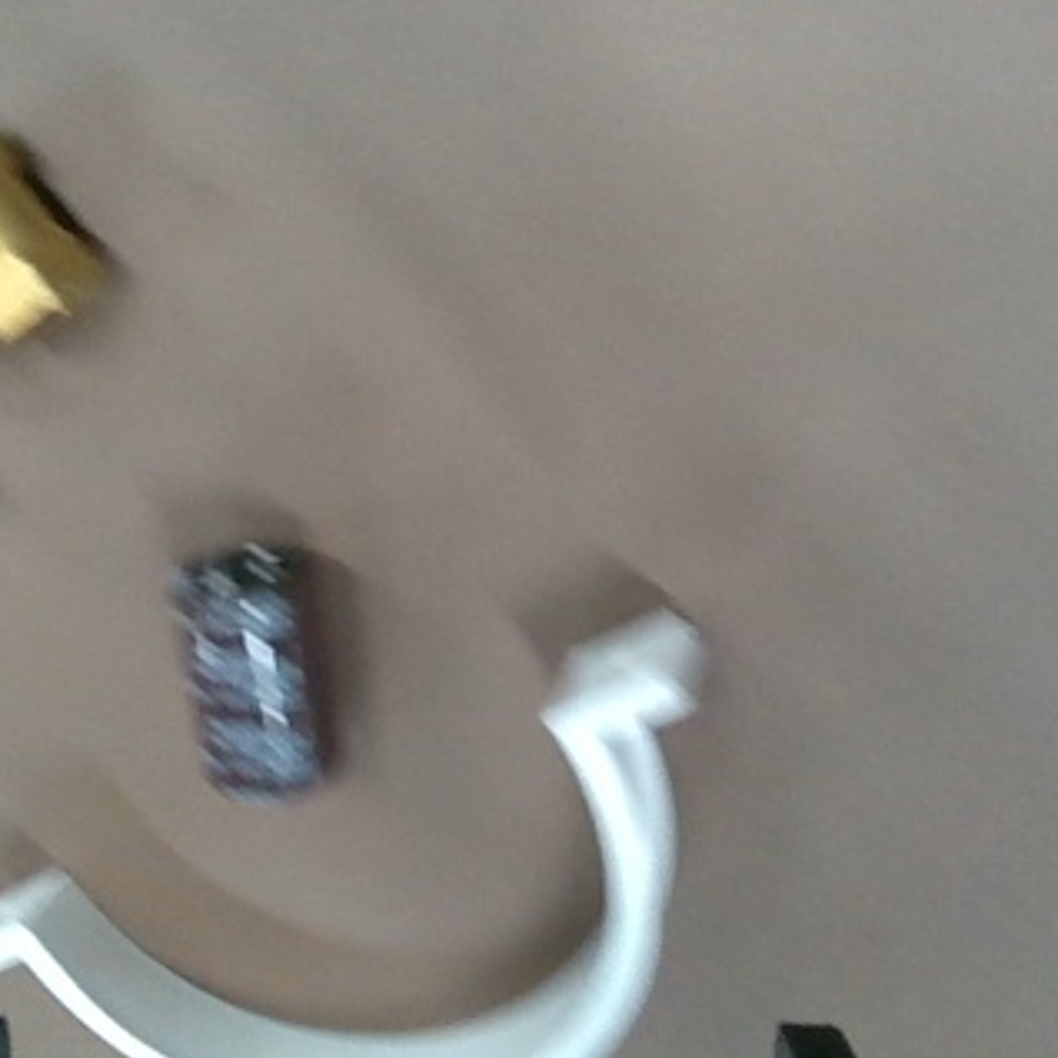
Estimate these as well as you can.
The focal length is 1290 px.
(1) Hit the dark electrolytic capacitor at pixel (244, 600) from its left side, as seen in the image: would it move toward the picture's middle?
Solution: yes
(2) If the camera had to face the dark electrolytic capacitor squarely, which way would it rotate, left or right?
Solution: left
